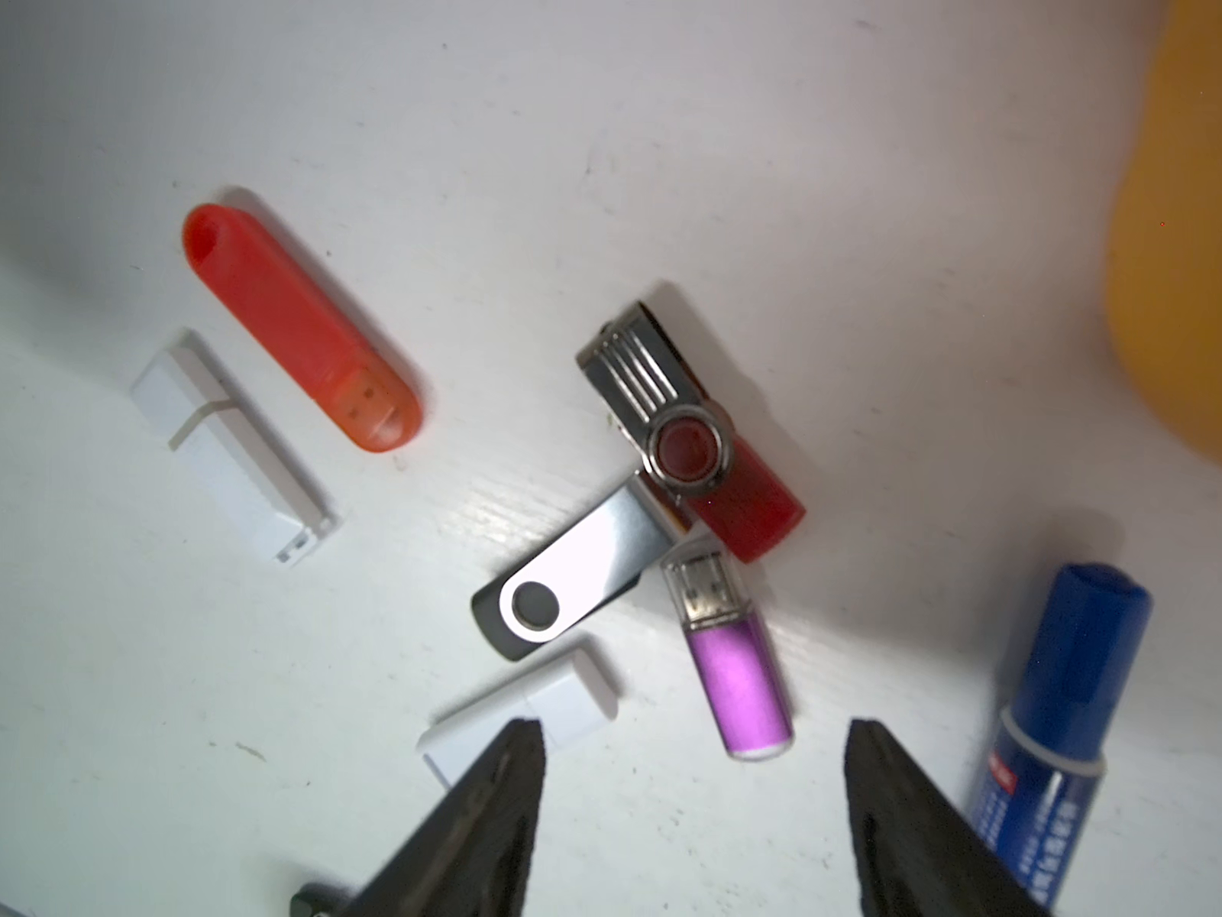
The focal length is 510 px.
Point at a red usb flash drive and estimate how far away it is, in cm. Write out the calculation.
Position in the image: (239, 259)
Opposite edges: (270, 353), (329, 299)
Apparent span = √((329 − 270)² + (353 − 299)²) = 80 px
True span ≈ 1.9 cm
Distance from the camera = focal length × true span ÷ apparent span = 510 × 1.9 ÷ 80 = 12.1 cm
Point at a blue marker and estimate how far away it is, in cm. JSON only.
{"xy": [1043, 766], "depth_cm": 10.4}
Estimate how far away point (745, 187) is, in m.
0.104
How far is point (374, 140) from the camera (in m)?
0.116
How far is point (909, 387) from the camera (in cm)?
10.5
